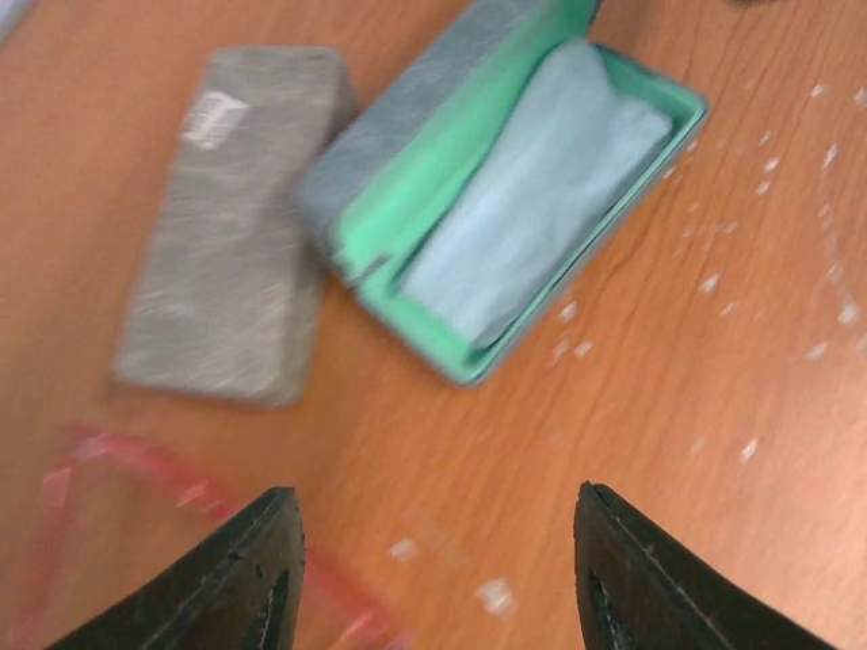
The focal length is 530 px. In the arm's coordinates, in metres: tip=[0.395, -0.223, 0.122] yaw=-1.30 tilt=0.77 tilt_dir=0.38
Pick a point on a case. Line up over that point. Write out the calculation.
Case: at (381, 188)
Spot straight below the gripper: (468, 513)
Error right in the picture: about -0.022 m
Error up in the picture: about 0.099 m
Picture right, in the arm's axes = (cos(yaw), sin(yaw)) = (cos(-1.30), sin(-1.30)) = (0.267, -0.964)
Picture up, in the arm's axes = (-sin(yaw), cos(yaw)) = (0.964, 0.267)
Move = error right * picture right + error up * picture up = -0.022 * (0.267, -0.964) + 0.099 * (0.964, 0.267) = (0.090, 0.048) m
Target = tip + move = (0.395, -0.223) + (0.090, 0.048) = (0.485, -0.175) m
Distance to move = sqrt(0.090^2 + 0.048^2) = 0.102 m
Already lined up (within 0.02 m)? 0.102 >= 0.02, so no
